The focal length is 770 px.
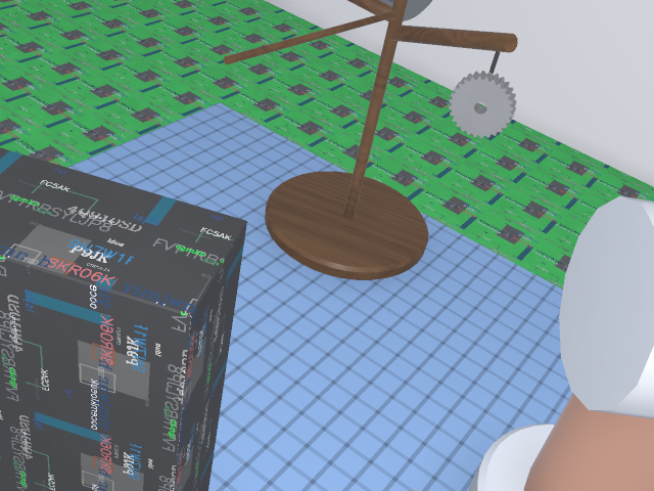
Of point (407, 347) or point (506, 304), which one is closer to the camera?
point (407, 347)

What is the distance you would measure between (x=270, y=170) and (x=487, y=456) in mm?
374

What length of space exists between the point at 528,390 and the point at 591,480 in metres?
0.179

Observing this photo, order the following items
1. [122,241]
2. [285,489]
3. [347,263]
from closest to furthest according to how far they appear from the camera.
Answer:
[122,241]
[285,489]
[347,263]

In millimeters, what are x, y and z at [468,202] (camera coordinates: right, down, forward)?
(378, -116, 2070)

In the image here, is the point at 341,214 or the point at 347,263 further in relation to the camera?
the point at 341,214

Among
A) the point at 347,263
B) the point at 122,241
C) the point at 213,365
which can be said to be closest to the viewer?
the point at 122,241

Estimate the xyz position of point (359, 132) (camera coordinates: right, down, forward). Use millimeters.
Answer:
(94, -330, 2260)

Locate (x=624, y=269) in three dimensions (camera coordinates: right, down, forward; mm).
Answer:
(134, 11, 348)

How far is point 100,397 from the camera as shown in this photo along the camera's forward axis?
1.078 feet

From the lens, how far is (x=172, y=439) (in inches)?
13.13

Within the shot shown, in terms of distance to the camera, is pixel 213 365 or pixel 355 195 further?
pixel 355 195

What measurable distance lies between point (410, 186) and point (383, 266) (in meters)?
1.454

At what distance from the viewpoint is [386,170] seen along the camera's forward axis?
2.122 metres

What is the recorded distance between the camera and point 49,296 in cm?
30.0

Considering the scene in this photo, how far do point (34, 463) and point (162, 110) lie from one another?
73.87 inches

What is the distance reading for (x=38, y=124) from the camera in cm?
199.3

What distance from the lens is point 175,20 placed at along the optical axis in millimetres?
2639

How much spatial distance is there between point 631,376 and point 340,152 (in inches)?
72.87

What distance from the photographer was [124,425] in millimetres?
336

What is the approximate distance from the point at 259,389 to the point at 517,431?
0.175 metres

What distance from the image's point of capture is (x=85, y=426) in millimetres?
343

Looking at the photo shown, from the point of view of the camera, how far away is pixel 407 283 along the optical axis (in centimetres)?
65.6
